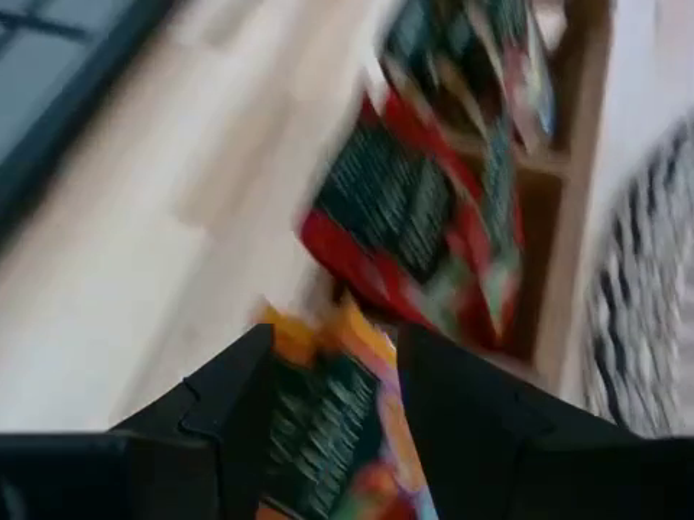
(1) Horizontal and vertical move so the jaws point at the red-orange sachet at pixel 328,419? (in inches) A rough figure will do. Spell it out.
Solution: Left by zero inches / down by one inch.
